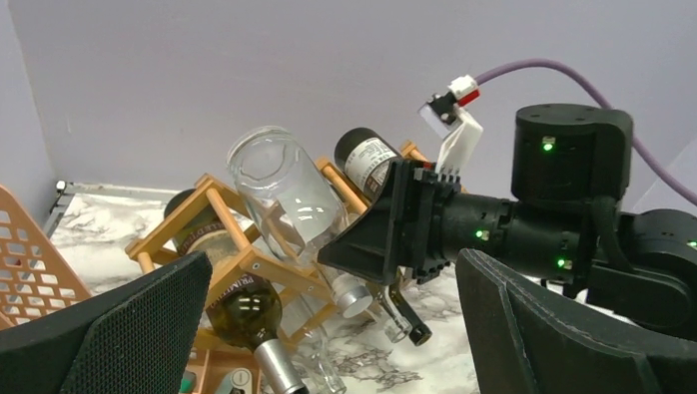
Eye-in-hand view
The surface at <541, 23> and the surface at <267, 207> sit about 52.4 cm from each other.
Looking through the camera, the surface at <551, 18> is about 66.9 cm away.
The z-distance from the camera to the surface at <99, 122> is 69.9 cm.
